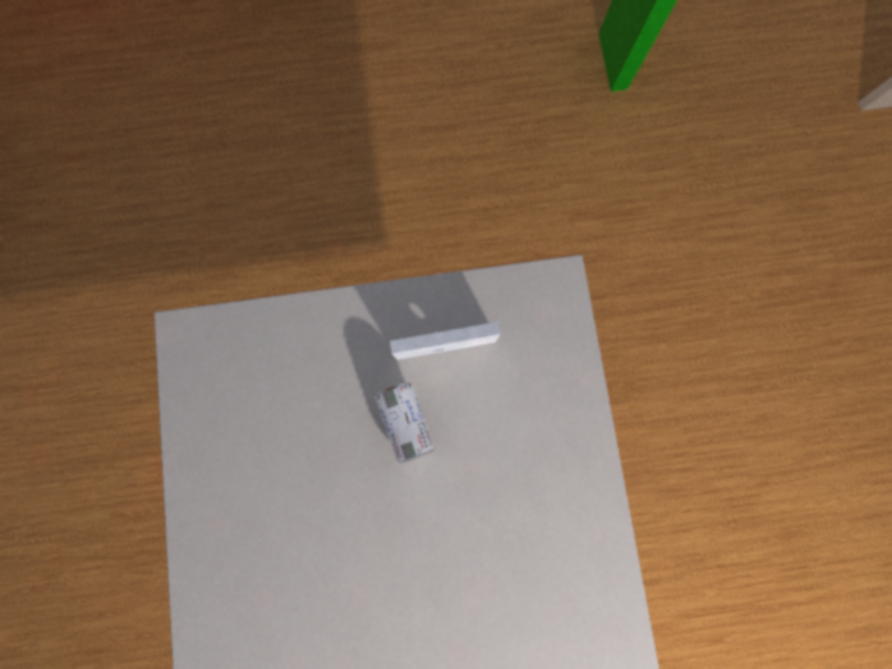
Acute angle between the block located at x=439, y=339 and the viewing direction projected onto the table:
80°
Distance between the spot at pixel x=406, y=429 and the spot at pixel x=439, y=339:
0.16 m
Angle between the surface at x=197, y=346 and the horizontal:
0°
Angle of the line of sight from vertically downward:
9°
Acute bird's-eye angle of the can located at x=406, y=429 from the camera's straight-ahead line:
20°
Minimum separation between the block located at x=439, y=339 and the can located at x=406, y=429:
0.05 m
